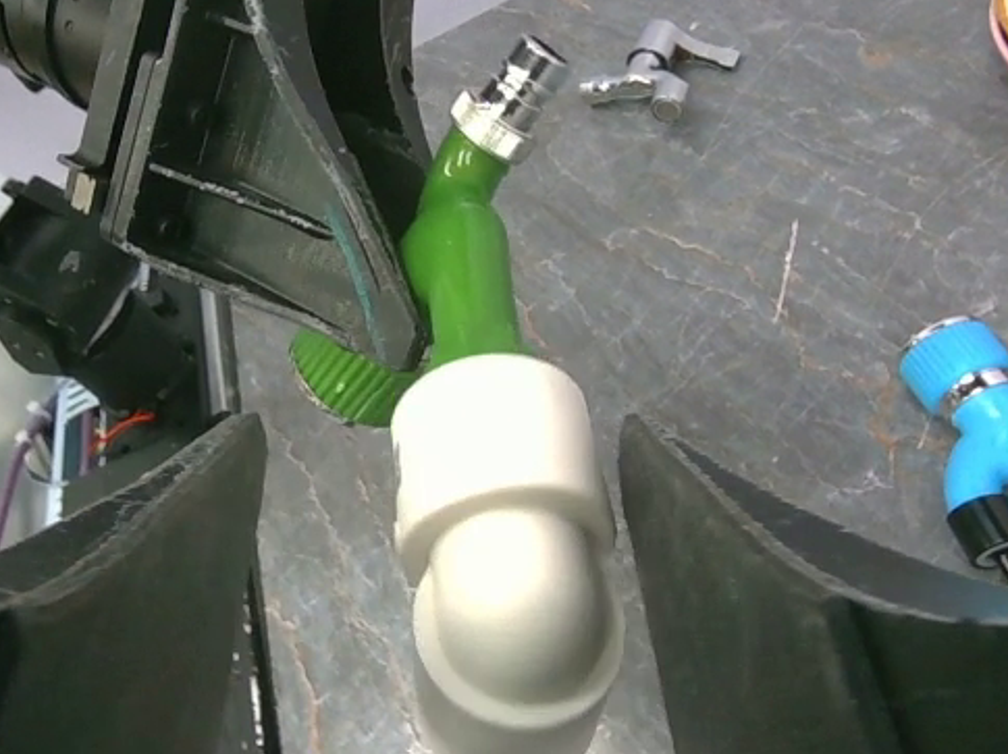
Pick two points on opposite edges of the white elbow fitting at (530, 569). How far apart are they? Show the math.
Real size ≈ 3.1 cm
Edges: (411, 584), (603, 560)
Size in pixels = √((603 − 411)² + (584 − 560)²) = 193 px
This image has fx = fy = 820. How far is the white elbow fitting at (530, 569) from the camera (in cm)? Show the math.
Distance from the camera = focal length × real size / size in pixels = 820 × 3.1 / 193 = 13.2 cm
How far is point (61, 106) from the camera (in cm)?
70.8
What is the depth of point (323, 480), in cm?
44.0
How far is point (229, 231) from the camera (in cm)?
20.8
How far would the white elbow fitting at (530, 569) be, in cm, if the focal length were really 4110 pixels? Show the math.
Distance from the camera = focal length × real size / size in pixels = 4110 × 3.1 / 193 = 66.0 cm
